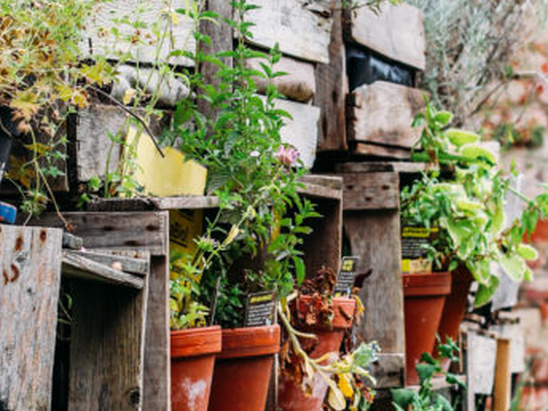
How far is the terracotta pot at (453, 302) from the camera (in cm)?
280.1
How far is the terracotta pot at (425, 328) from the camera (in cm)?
260.7
